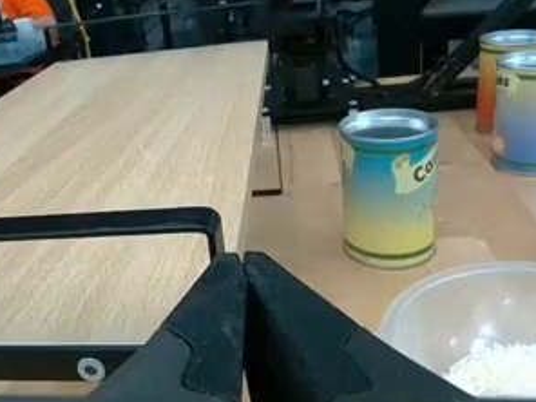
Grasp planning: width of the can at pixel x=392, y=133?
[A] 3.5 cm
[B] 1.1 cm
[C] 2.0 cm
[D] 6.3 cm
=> D
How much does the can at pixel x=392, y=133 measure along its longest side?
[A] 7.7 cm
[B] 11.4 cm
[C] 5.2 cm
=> B
